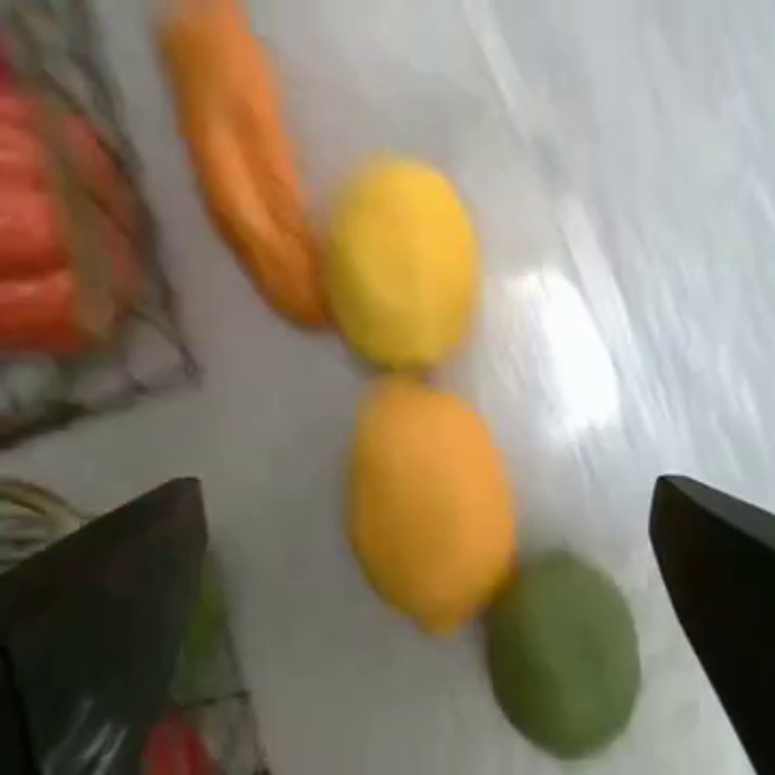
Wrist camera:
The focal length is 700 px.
To crop the green lime at <565, 651> out of the photo while keeping the orange-yellow fruit at <429, 500>, which edge should you trim from: top or bottom?
Answer: bottom
Sweeping your eyes across this photo in one direction, from which side, left or right, should you start so that the green lime at <565, 651> is seen before the orange-yellow fruit at <429, 500>?
Answer: right
Using pixel coordinates with the origin at the top-left corner, does the orange-yellow fruit at <429, 500> have a smaller x value than the green lime at <565, 651>?
Answer: yes
